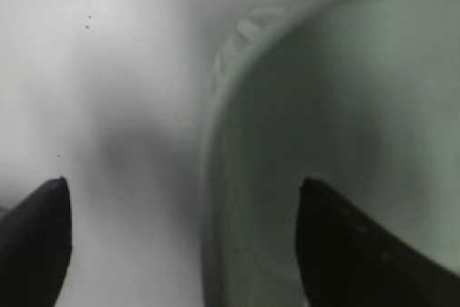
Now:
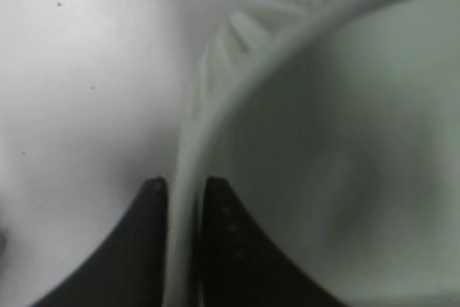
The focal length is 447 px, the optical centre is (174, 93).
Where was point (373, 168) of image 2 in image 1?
[365, 159]
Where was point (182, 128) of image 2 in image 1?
[195, 129]
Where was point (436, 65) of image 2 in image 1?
[414, 65]
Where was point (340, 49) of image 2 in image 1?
[328, 55]
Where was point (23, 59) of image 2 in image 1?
[57, 74]
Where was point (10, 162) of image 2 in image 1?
[47, 164]
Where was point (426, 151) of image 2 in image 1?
[411, 142]
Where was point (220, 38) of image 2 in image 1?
[225, 50]
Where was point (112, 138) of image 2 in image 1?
[134, 140]
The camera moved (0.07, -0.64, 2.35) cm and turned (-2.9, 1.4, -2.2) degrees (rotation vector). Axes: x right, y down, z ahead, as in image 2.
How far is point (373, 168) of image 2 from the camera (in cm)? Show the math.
In image 1: (365, 159)
Lens distortion: small
Corrected for the turn = (365, 159) rotated by (2.9, -1.4, 2.2) degrees = (349, 142)
Shift in y = 142 − 168 = -26 px
Pixels from centre = 142 − 93 = 49 px
Depth = (focal length × move down − pixels from centre × move ahead) / shift = (447 × (-0.64) − 49 × 2.35) / (-26) = (-286.08 − 115.15) / (-26) = -401.23 / (-26) = 15.4 cm
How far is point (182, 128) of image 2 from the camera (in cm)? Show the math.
In image 1: (195, 129)
Lens distortion: small
Corrected for the turn = (195, 129) rotated by (2.9, -1.4, 2.2) degrees = (183, 107)
Shift in y = 107 − 128 = -21 px
Pixels from centre = 107 − 93 = 14 px
Depth = (focal length × move down − pixels from centre × move ahead) / shift = (447 × (-0.64) − 14 × 2.35) / (-21) = (-286.08 − 32.9) / (-21) = -318.98 / (-21) = 15.2 cm
